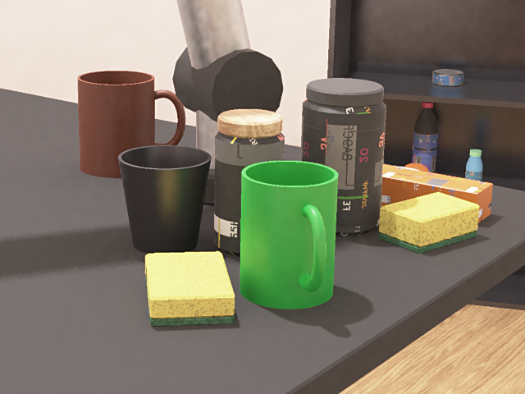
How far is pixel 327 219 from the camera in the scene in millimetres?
904

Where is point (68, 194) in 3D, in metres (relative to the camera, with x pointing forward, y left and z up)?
(1.206, 0.215, 0.002)

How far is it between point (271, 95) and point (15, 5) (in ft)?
12.346

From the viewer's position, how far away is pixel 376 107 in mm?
1066

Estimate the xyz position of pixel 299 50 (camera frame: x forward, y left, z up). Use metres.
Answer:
(4.479, -0.153, 0.602)

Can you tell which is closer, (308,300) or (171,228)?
(308,300)

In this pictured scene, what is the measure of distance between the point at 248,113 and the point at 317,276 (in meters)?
0.215

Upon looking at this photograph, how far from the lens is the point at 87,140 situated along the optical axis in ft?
4.177

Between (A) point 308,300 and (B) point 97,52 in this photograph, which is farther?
(B) point 97,52

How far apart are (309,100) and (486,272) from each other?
239 mm

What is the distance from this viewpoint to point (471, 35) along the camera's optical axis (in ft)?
9.988

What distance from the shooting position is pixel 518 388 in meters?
2.499

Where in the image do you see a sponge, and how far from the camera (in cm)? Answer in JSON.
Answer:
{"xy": [428, 222], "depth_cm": 104.4}

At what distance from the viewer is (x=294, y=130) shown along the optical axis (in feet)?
15.032

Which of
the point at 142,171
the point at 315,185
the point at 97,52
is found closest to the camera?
the point at 315,185

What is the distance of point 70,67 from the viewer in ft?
15.517

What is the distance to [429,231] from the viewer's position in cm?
104.8

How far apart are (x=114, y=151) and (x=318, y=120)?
30.5 cm
